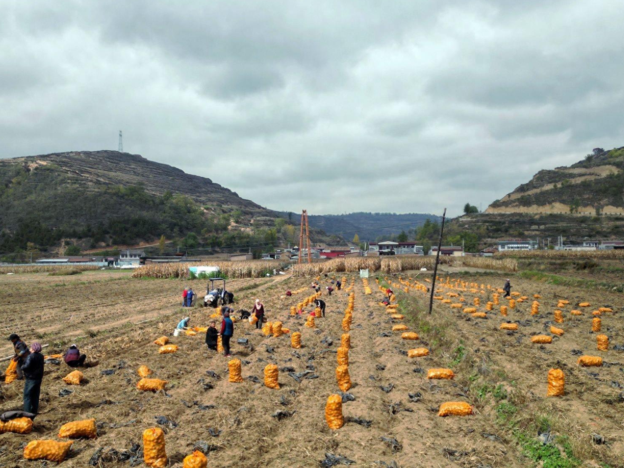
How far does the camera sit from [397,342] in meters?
20.4

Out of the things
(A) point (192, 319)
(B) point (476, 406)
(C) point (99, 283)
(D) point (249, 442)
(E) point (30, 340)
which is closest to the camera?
(D) point (249, 442)

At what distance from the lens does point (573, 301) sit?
1331 inches

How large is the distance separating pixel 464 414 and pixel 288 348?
8.82 metres

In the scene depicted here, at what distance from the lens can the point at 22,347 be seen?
1218 centimetres

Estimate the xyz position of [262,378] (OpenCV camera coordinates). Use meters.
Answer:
(-1.57, 4.57, 14.45)

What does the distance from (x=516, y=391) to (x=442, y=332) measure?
317 inches

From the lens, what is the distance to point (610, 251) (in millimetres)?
75151

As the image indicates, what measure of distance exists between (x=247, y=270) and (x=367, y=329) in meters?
46.0

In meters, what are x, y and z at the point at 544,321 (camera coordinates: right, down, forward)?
(12.67, 4.82, 25.75)

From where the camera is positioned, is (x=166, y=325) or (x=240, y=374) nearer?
(x=240, y=374)

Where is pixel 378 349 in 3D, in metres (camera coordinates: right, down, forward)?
(2.71, 4.77, 19.06)

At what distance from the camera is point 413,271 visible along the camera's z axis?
70.5m

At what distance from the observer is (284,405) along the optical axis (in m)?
12.1

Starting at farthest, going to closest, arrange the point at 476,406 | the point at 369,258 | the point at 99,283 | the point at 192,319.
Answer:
the point at 369,258 > the point at 99,283 > the point at 192,319 > the point at 476,406

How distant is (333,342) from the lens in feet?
66.6

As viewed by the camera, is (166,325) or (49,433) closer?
(49,433)

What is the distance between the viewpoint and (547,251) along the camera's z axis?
78.9 meters

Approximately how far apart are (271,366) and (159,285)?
149 ft

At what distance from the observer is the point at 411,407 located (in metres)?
12.1

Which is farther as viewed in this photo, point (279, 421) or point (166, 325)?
point (166, 325)

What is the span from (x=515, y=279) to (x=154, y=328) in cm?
4604

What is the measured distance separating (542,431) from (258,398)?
689 cm
